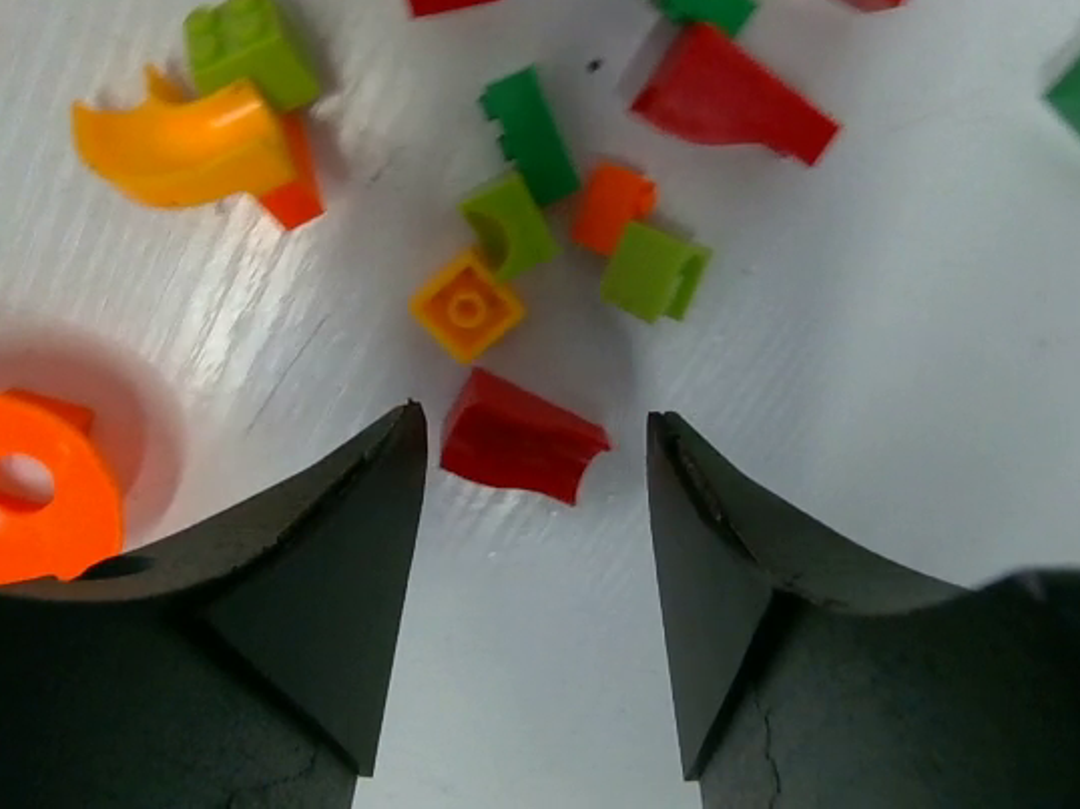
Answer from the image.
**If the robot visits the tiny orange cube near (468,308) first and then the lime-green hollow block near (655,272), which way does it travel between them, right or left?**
right

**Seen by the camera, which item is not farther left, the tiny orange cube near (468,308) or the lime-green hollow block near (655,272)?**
the lime-green hollow block

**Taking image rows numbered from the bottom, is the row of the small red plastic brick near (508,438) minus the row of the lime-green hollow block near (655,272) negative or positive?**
negative

